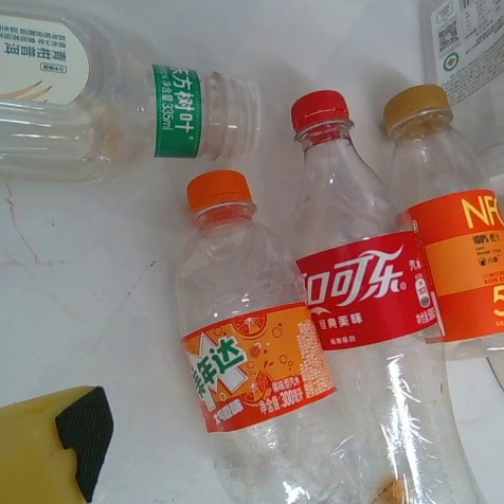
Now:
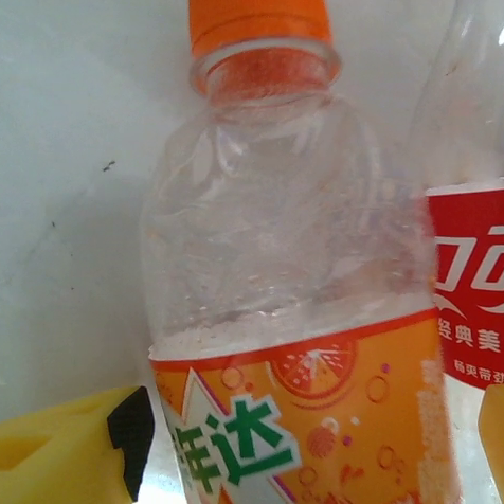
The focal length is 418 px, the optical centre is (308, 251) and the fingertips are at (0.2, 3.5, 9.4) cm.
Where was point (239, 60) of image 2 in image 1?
[210, 212]
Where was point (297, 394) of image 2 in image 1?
[243, 334]
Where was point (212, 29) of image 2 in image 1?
[198, 201]
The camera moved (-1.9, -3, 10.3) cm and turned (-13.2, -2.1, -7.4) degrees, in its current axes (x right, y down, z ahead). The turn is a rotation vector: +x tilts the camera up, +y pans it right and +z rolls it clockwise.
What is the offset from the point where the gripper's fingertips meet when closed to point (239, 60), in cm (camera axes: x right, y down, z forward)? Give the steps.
Same point in image 1: (210, 212)
Lens distortion: small
With the camera's turn undone = (210, 212) rotated by (13.2, 2.1, 7.4) degrees = (234, 100)
Parallax in y = 100 - 60 = 40 px
Pixels from centre = 100 - 251 = -151 px
Depth = (focal length · move down - pixels from centre · move ahead) / parallax = (418 · (-3) - (-151) · 10.3) / 40 = (-1254 - (-1555.3)) / 40 = 301.3 / 40 = 7.5 cm
Right of the camera = (x - centre x) · depth / focal length = (239 - 308) · 7.5 / 418 = -1.2 cm
Down from the camera = (y - centre y) · depth / focal length = (60 - 251) · 7.5 / 418 = -3.4 cm
Offset = (right, down, depth) - fingertips = (-1.2, -3.4, 7.5) - (0.2, 3.5, 9.4) = (-1.4, -6.9, -1.9) cm
Between the fingers? no
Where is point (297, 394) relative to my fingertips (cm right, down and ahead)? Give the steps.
Same point in image 1: (243, 334)
Lens distortion: small
With the camera's turn undone = (243, 334) rotated by (13.2, 2.1, 7.4) degrees = (256, 229)
Parallax in y = 229 - 394 = -165 px
Pixels from centre = 229 - 251 = -22 px
Depth = (focal length · move down - pixels from centre · move ahead) / parallax = (418 · (-3) - (-22) · 10.3) / (-165) = (-1254 - (-226.6)) / (-165) = -1027.4 / (-165) = 6.2 cm
Right of the camera = (x - centre x) · depth / focal length = (297 - 308) · 6.2 / 418 = -0.2 cm
Down from the camera = (y - centre y) · depth / focal length = (394 - 251) · 6.2 / 418 = 2.1 cm
Offset = (right, down, depth) - fingertips = (-0.2, 2.1, 6.2) - (0.2, 3.5, 9.4) = (-0.4, -1.4, -3.2) cm
Between the fingers? no
